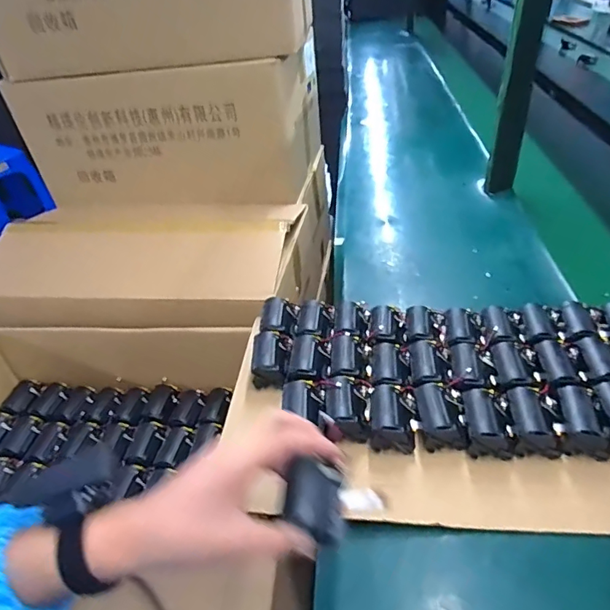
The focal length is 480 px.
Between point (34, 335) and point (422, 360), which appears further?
point (34, 335)

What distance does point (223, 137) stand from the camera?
2.807 feet

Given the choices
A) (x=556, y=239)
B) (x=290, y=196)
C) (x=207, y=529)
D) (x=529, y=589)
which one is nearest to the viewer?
(x=207, y=529)

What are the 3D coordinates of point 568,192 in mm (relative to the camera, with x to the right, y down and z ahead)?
(604, -257, 1092)

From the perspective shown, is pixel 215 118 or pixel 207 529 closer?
pixel 207 529

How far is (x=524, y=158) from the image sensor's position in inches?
46.71

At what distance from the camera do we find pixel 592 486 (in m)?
0.461

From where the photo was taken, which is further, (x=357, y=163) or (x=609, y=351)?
(x=357, y=163)

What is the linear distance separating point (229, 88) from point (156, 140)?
173mm

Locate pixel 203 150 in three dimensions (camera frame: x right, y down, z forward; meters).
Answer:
(-0.185, -0.281, 0.878)

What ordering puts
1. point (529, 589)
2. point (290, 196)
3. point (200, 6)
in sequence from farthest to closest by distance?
point (290, 196), point (200, 6), point (529, 589)

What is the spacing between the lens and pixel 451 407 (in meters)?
0.536

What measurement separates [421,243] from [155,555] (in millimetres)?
1799

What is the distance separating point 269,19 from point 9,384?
29.10 inches

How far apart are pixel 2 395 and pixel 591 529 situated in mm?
873

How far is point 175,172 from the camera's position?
0.919m

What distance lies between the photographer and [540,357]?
0.559m

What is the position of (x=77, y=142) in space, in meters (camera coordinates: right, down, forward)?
(-0.418, -0.298, 0.886)

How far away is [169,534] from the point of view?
331mm

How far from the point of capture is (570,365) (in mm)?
536

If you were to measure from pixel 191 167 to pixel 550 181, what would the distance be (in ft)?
2.718

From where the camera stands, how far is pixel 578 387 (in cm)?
51.7
